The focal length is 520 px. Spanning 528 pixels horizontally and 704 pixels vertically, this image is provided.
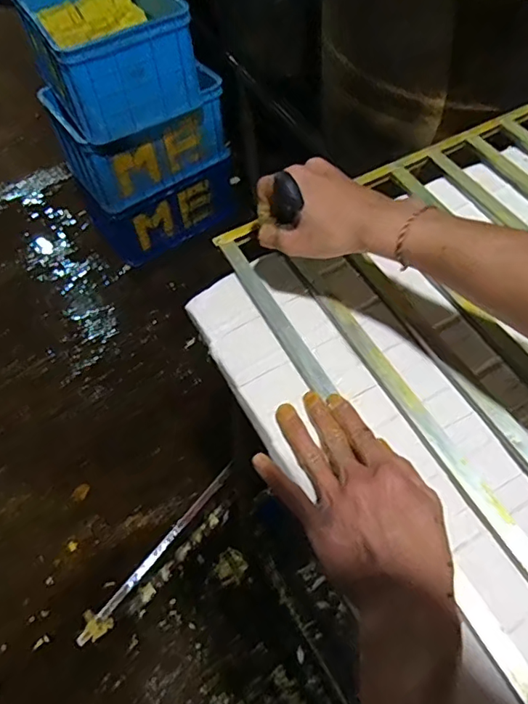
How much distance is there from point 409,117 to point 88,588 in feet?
4.257

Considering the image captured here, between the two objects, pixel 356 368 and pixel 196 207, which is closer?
pixel 356 368

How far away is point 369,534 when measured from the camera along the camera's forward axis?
0.336 meters

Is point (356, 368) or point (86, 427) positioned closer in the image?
point (356, 368)

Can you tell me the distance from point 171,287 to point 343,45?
104.7 centimetres

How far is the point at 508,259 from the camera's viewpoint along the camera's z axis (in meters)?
0.320

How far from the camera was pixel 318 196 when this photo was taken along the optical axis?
38.9 centimetres

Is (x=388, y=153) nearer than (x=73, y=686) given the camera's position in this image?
Yes

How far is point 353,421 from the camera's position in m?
0.405

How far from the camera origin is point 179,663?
120.8 centimetres

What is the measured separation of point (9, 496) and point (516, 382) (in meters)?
1.307

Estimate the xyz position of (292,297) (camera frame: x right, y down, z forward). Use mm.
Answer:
(27, -52, 495)

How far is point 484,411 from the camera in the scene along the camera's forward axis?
1.372ft

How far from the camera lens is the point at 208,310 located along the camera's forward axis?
488 mm

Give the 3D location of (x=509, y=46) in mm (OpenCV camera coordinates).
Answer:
(390, -485, 814)

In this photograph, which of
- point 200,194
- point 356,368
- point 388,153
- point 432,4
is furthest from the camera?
point 200,194

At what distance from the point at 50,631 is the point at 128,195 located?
1.215m

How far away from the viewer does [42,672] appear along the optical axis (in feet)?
3.940

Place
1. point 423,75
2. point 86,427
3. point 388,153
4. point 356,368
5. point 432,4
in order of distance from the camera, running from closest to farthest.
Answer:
1. point 356,368
2. point 432,4
3. point 423,75
4. point 388,153
5. point 86,427

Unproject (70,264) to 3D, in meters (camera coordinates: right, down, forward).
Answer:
(-0.712, -0.324, 1.917)

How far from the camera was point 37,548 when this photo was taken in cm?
133.0

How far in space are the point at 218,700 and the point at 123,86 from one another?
1469mm

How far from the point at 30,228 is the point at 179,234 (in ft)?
1.984
